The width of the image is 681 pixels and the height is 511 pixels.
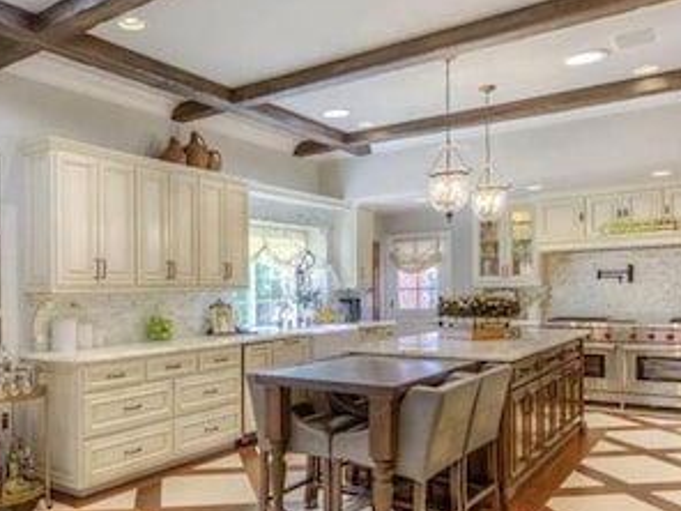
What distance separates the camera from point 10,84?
4024 millimetres

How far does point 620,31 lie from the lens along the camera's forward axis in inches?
180

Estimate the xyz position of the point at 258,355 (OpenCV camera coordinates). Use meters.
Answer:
(-0.72, 0.85, 5.42)

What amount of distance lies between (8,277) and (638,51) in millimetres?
4576

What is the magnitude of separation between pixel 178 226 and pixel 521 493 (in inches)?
120

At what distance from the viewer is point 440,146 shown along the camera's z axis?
726cm

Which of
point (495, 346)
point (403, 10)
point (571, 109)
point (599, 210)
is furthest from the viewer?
point (599, 210)

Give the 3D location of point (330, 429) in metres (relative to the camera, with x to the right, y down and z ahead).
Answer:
(-0.07, 0.87, 3.25)

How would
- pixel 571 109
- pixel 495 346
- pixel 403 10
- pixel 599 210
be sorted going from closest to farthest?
pixel 403 10 → pixel 495 346 → pixel 571 109 → pixel 599 210

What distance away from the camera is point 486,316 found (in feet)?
17.2

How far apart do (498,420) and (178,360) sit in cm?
217

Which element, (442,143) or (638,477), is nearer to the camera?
(638,477)

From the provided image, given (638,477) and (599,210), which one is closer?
(638,477)

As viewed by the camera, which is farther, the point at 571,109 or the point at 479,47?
the point at 571,109

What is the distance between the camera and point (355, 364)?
12.3 feet

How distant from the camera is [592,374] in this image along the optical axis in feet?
23.6

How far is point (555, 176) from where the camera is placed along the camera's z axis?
6.89 metres

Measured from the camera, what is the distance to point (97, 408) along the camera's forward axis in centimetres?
387

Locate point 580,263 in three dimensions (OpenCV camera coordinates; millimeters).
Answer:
(2558, 105, 7788)

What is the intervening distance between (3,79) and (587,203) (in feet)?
18.8

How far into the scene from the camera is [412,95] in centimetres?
571

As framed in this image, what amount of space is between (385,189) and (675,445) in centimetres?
358

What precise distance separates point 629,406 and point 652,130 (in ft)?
8.90
